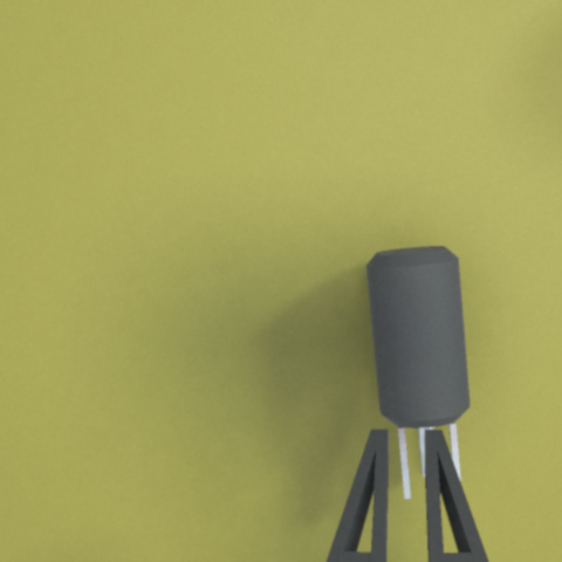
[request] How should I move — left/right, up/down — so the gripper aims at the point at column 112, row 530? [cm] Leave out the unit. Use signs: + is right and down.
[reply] [-8.2, 6.8]
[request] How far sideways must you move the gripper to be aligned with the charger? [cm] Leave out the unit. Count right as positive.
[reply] 0.3
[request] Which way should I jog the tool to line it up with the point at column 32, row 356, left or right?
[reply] left
